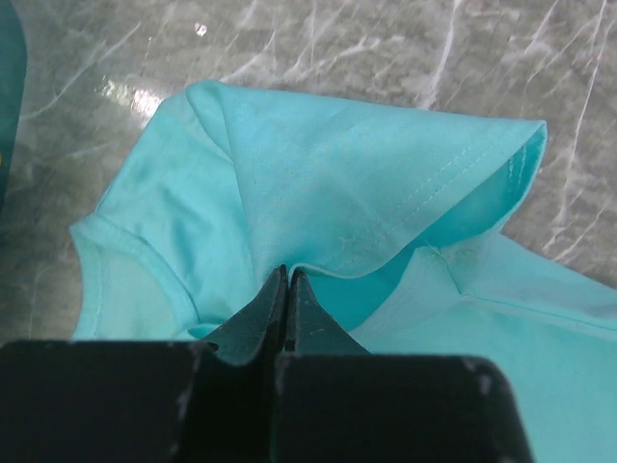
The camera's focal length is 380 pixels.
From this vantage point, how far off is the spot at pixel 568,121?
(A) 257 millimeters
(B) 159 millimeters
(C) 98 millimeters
A
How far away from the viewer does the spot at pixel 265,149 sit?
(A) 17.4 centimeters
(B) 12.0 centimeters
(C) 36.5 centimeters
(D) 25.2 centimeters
A
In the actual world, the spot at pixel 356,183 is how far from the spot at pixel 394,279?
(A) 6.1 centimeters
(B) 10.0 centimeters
A
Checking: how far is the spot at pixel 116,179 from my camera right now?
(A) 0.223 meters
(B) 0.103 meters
A
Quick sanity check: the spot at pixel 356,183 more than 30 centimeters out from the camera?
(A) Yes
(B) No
B
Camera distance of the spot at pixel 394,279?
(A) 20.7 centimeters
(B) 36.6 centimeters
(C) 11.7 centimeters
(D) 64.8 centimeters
A
